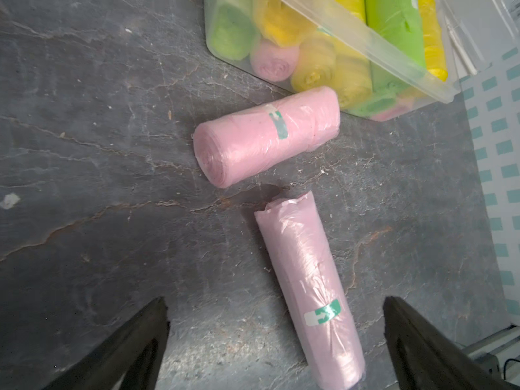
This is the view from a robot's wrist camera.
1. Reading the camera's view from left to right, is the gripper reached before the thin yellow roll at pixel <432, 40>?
yes
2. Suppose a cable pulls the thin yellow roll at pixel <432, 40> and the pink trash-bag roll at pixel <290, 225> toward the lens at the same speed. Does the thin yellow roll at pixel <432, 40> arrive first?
no
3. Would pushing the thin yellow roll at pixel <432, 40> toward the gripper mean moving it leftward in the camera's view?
yes
